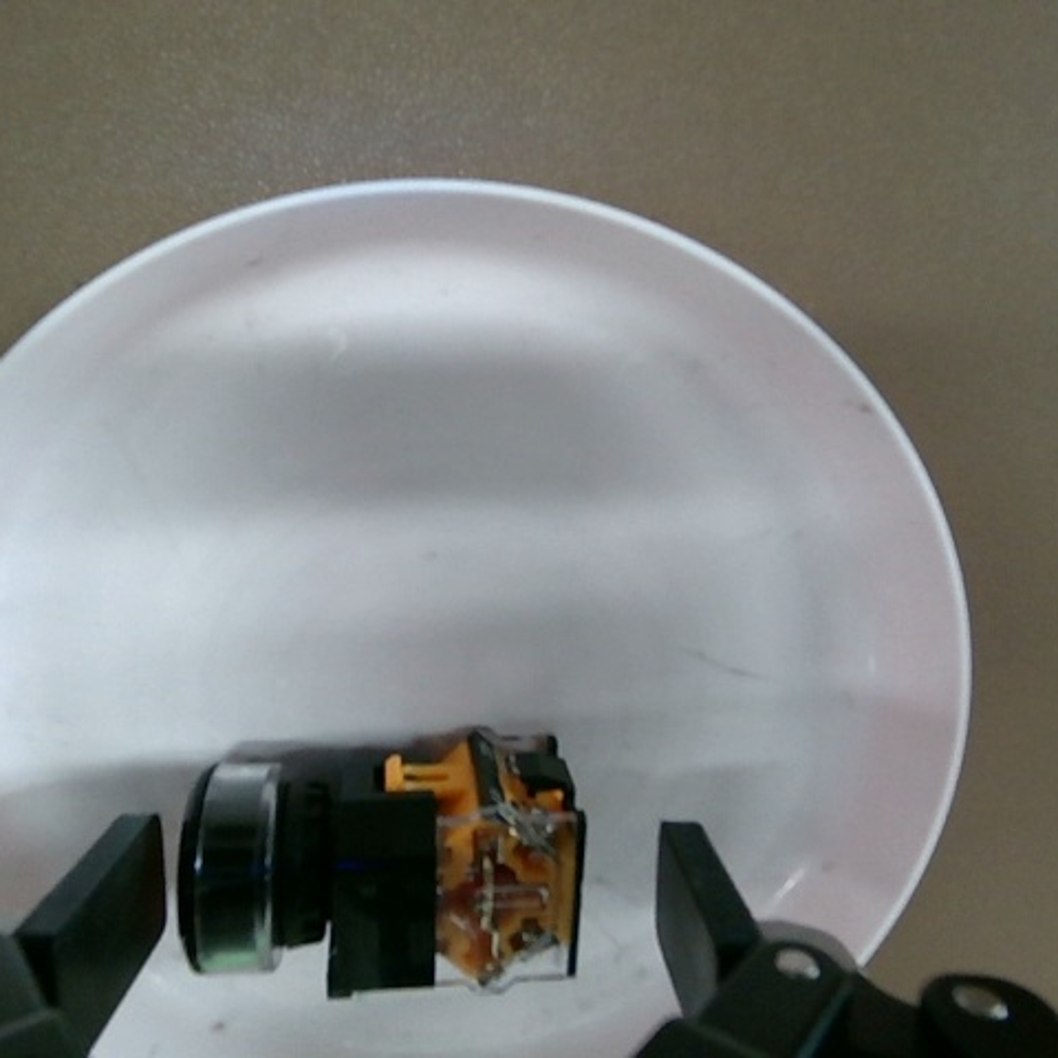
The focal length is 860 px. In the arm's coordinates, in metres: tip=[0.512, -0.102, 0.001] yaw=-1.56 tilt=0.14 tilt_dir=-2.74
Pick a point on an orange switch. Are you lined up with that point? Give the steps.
Orange switch: at (393, 884)
Where the gripper would land: (418, 843)
Gap right in the image ≈ -0.005 m
Gap up in the image ≈ 0.007 m, ignoring height (the point only appears below the landing spot because of the viewpoint)
Image right, in the arm's axes = (cos(yaw), sin(yaw)) = (cos(-1.56), sin(-1.56)) = (0.011, -1.000)
Image up, in the arm's axes = (-sin(yaw), cos(yaw)) = (1.000, 0.011)
Move = gap right × image right + gap up × image up = -0.005 × (0.011, -1.000) + 0.007 × (1.000, 0.011) = (0.007, 0.005) m
Goal = tip + move = (0.512, -0.102) + (0.007, 0.005) = (0.519, -0.097) m
Distance to move = √(0.007² + 0.005²) = 0.009 m
Lined up (within 0.02 m)? 0.009 < 0.02, so yes
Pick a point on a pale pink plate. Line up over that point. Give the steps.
Pale pink plate: at (428, 488)
Where the gripper would land: (418, 843)
Gap right in the image ≈ 0.004 m
Gap up in the image ≈ 0.069 m
Image right, in the arm's axes = (cos(yaw), sin(yaw)) = (cos(-1.56), sin(-1.56)) = (0.011, -1.000)
Image up, in the arm's axes = (-sin(yaw), cos(yaw)) = (1.000, 0.011)
Move = gap right × image right + gap up × image up = 0.004 × (0.011, -1.000) + 0.069 × (1.000, 0.011) = (0.069, -0.003) m
Goal = tip + move = (0.512, -0.102) + (0.069, -0.003) = (0.581, -0.105) m
Distance to move = √(0.069² + (-0.003)²) = 0.069 m
Lined up before the move (within 0.02 m)? 0.069 ≥ 0.02, so no
